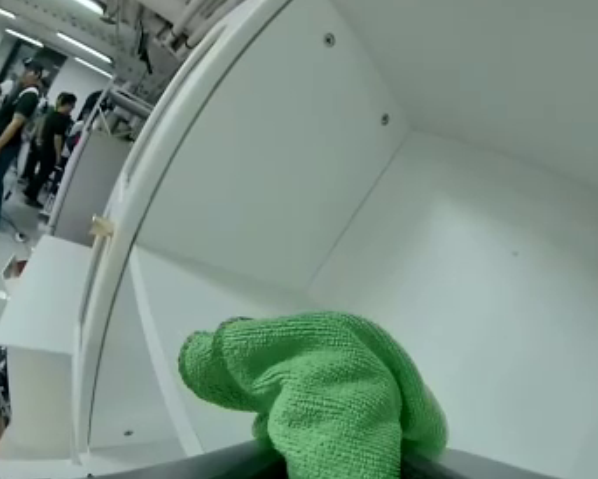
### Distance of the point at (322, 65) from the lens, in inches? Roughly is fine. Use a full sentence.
The z-distance from the camera to the point at (322, 65) is 11 in.

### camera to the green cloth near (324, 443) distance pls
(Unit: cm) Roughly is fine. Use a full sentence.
The z-distance from the camera to the green cloth near (324, 443) is 6 cm.

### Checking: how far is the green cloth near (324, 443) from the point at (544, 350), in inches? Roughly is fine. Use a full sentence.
The green cloth near (324, 443) and the point at (544, 350) sit about 10 in from each other.

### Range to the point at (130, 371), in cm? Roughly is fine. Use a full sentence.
From the lens, the point at (130, 371) is about 28 cm away.

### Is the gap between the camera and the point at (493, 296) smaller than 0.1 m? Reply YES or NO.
NO.

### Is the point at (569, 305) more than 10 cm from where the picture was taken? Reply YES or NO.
YES.

